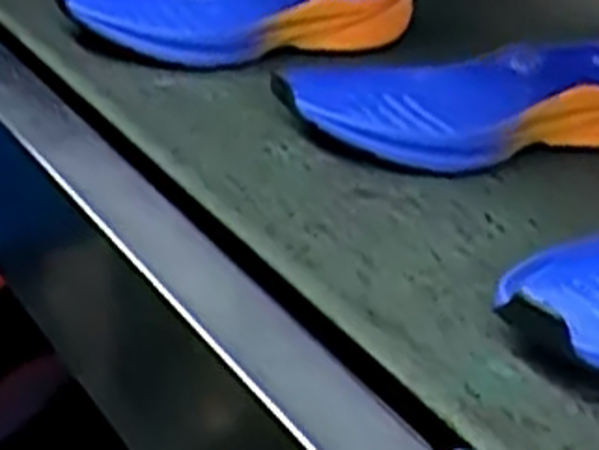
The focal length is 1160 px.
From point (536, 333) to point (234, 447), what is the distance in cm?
96.6

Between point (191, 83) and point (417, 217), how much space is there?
0.212 meters

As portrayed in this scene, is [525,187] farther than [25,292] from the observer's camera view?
No

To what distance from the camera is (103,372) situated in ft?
4.312

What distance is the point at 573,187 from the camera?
2.139 ft

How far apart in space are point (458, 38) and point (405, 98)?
179mm

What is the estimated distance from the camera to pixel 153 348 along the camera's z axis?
1294mm

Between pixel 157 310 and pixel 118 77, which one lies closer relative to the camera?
pixel 118 77

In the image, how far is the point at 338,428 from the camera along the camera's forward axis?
0.409m

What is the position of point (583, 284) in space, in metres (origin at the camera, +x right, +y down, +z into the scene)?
(0.119, 0.025, 0.495)

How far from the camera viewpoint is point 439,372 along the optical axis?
44.8 centimetres

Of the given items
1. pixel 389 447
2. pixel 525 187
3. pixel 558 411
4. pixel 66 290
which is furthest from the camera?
pixel 66 290

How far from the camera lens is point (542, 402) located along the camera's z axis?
451 mm

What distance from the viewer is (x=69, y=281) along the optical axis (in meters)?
1.223

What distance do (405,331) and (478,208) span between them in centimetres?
14.3

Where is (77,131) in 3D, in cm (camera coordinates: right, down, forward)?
(-11.8, -4.9, 60.7)

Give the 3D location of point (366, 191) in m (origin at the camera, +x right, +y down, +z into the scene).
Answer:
(0.034, -0.017, 0.588)

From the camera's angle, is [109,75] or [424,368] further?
[109,75]

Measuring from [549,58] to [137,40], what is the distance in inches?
10.16

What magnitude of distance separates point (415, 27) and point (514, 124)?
0.202 metres

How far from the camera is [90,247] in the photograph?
3.886 ft

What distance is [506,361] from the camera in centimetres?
47.1

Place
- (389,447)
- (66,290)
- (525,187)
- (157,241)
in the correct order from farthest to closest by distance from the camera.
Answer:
1. (66,290)
2. (525,187)
3. (157,241)
4. (389,447)
